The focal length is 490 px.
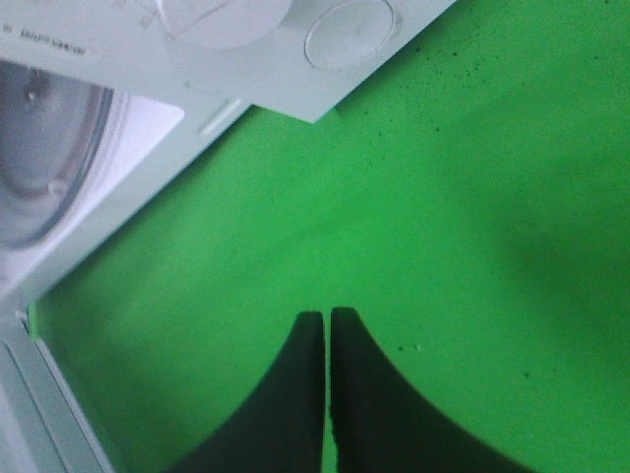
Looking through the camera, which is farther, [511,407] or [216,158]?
[216,158]

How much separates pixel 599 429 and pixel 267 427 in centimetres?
13.6

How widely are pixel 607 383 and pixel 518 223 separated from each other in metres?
0.058

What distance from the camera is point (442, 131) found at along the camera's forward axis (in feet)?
0.657

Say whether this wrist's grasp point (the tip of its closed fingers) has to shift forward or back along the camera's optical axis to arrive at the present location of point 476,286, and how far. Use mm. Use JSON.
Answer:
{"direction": "forward", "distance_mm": 64}

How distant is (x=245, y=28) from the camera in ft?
0.442

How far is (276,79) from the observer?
7.22 inches

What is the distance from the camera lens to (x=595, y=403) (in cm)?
15.9

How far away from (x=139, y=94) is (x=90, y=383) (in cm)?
25.1

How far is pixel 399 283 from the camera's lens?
204 millimetres

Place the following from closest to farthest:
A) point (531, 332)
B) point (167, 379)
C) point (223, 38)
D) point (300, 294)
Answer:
point (223, 38), point (531, 332), point (300, 294), point (167, 379)

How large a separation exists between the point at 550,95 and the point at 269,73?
10.1 cm

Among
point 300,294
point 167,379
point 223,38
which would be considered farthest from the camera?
point 167,379

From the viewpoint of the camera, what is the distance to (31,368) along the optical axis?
1.182 feet

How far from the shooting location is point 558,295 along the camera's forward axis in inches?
6.61

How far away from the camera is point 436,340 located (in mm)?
192

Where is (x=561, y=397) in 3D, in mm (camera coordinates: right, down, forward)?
(81, 59, 164)

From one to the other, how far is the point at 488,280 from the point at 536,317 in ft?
0.067

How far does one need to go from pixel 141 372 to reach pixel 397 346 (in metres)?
0.189

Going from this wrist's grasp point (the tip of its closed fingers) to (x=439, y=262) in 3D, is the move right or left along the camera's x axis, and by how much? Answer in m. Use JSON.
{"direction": "right", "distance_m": 0.049}

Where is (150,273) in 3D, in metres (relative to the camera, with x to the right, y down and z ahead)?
(-0.105, 0.035, 0.313)

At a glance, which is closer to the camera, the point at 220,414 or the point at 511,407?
the point at 511,407

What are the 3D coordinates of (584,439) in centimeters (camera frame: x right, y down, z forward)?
(8.6, 7.1, 15.9)

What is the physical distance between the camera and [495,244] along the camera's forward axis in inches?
7.18

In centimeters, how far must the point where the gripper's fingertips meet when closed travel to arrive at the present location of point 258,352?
13.6

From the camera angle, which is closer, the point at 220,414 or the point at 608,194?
the point at 608,194

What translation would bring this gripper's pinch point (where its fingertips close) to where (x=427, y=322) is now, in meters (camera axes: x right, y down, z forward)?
(0.044, 0.010, 0.074)
